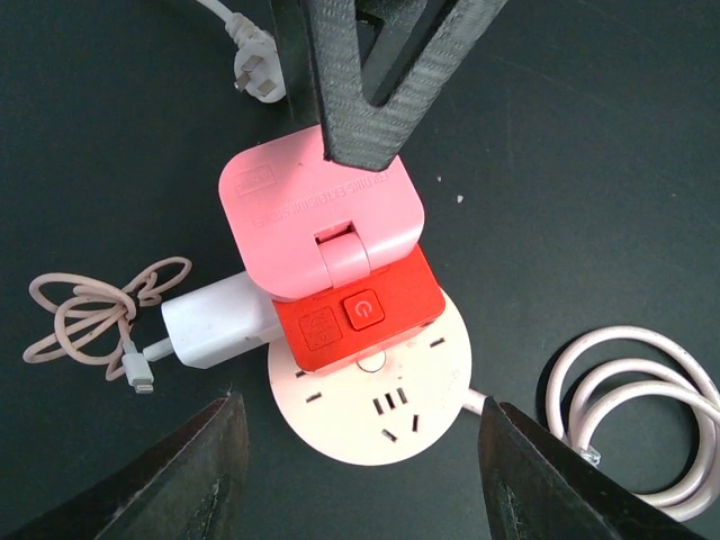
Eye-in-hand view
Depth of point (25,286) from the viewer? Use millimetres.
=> 243 mm
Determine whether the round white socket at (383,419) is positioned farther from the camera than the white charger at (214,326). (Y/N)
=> Y
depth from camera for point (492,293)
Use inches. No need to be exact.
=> 10 in
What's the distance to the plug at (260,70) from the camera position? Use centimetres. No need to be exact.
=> 25 cm
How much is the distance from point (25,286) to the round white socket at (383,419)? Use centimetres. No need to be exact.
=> 21 cm
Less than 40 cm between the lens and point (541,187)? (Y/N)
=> Y
